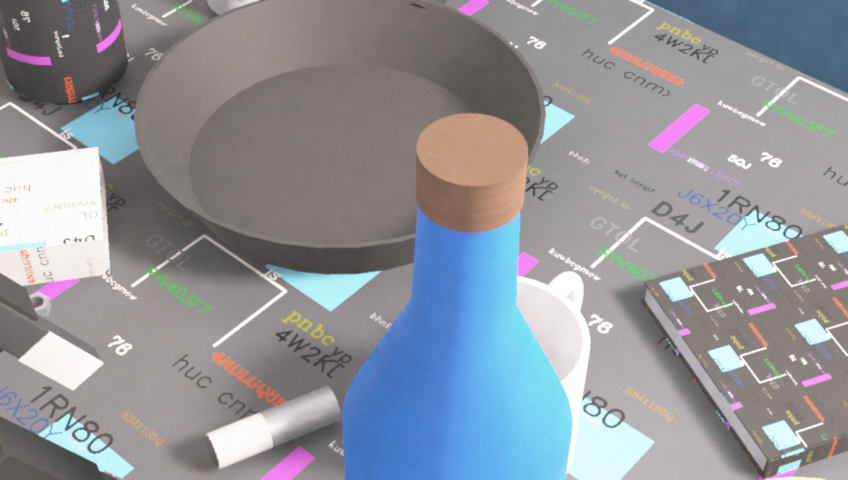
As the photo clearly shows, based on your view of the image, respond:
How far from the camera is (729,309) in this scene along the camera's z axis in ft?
2.308

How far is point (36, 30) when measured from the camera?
31.23 inches

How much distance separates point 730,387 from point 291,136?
1.025ft

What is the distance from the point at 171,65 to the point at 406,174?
15.9 centimetres

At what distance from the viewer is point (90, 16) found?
0.802 m

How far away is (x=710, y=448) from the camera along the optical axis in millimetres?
657

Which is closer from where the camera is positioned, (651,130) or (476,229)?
(476,229)

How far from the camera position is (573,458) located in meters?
0.651

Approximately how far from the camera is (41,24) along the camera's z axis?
2.593 feet

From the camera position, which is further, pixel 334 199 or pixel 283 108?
pixel 283 108

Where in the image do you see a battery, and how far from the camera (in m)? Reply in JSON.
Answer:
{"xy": [273, 427], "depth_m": 0.641}

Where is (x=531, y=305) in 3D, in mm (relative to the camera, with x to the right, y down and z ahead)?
(52, 31, 634)

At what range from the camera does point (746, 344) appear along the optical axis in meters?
0.686

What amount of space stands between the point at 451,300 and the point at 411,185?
0.414 m

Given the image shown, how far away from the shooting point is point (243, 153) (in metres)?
0.804

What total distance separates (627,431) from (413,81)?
29.9 centimetres

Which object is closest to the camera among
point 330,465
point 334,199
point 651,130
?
point 330,465

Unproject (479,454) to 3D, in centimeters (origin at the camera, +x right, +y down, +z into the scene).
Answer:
(1.7, 6.5, 40.1)
